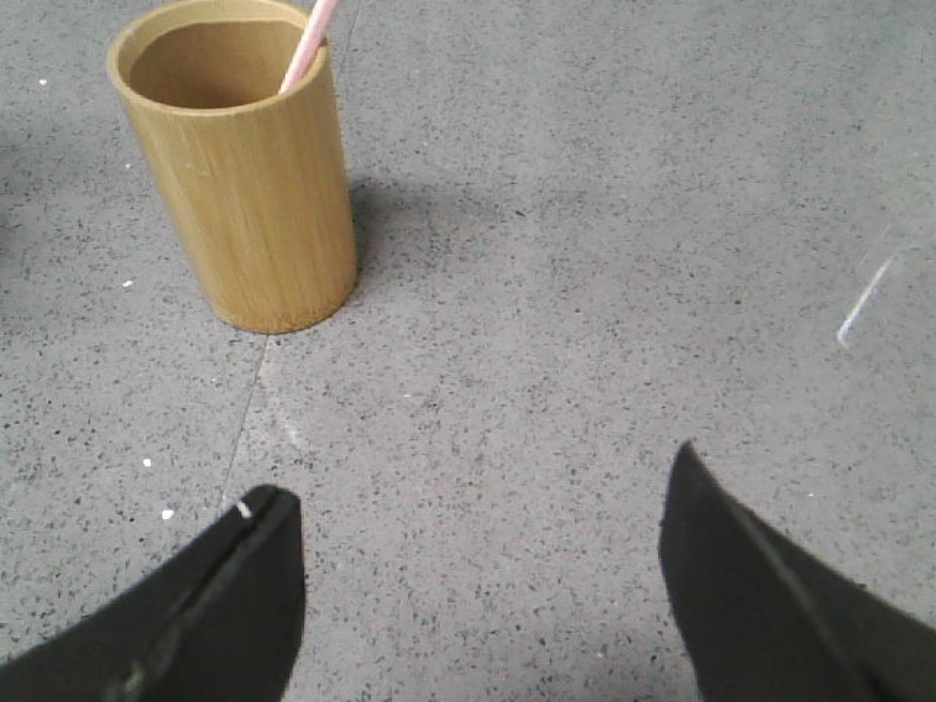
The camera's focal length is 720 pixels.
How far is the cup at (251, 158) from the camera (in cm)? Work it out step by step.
Physical size ≈ 7.7 cm
Opposite edges: (163, 197), (337, 122)
Size in pixels = √((337 - 163)² + (197 - 122)²) = 189 px
Depth = focal length × physical size / size in pixels = 720 × 7.7 / 189 = 29.3 cm
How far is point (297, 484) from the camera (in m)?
0.313
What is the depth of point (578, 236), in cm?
40.0
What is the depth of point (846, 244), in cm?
39.7
